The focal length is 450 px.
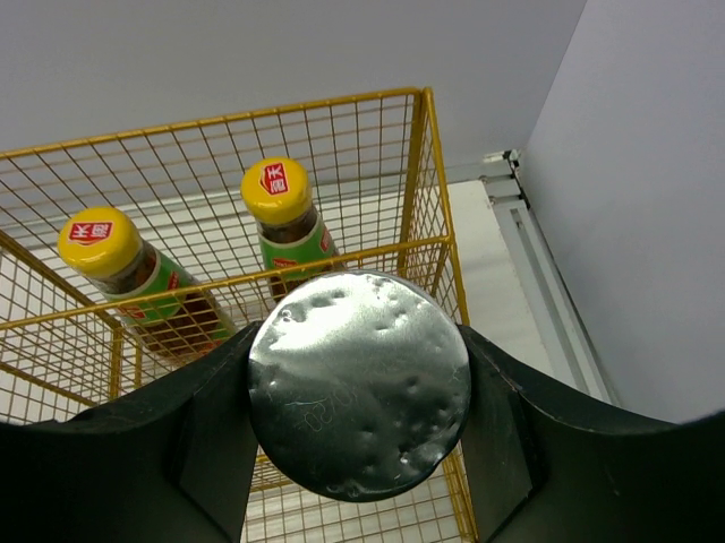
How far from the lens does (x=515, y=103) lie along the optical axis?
455mm

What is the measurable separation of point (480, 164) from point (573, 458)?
0.503 m

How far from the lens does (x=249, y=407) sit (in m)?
0.121

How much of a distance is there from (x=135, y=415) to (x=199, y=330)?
205mm

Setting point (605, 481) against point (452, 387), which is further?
point (452, 387)

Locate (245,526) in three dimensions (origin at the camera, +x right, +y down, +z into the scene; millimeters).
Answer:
(-86, 195, 335)

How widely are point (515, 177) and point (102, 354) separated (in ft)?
1.500

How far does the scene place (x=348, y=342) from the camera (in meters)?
0.106

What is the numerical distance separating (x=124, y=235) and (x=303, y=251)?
8.4 cm

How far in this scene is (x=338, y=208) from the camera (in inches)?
18.80

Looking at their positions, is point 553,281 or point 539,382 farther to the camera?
point 553,281

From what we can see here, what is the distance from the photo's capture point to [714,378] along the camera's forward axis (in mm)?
302

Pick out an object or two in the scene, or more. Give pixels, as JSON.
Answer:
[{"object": "wire basket", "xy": [425, 171]}]

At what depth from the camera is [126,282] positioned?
211 millimetres

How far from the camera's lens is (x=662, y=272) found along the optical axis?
1.099ft

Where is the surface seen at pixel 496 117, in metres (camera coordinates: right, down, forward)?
(0.145, -0.161, 0.468)

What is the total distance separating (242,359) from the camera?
0.116m
